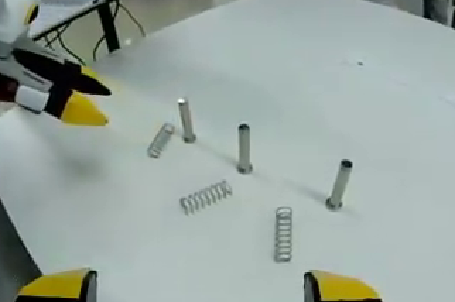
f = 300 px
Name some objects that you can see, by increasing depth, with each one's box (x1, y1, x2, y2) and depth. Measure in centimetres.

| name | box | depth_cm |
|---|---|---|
| metal spring | [274, 207, 292, 262] | 26.0 |
| metal pin | [326, 159, 353, 210] | 26.1 |
| metal spring | [179, 181, 233, 215] | 30.5 |
| metal pin | [237, 124, 253, 174] | 31.9 |
| metal pin | [178, 99, 196, 144] | 36.9 |
| metal spring | [147, 123, 175, 158] | 37.0 |

